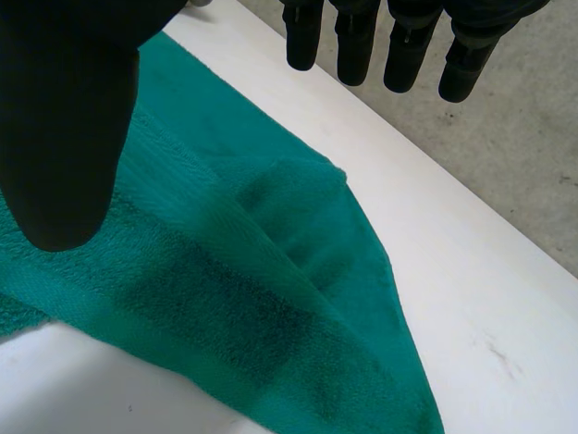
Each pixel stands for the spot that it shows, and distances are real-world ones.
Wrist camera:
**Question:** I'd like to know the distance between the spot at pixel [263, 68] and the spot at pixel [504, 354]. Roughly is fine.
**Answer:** 47 centimetres

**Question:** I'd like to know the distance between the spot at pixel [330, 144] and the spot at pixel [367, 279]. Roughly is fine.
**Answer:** 22 centimetres

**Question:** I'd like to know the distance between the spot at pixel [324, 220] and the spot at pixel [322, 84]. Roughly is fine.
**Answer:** 42 centimetres

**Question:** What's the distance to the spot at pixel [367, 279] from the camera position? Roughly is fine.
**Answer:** 29 centimetres

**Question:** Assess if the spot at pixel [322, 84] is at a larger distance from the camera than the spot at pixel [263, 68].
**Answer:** Yes

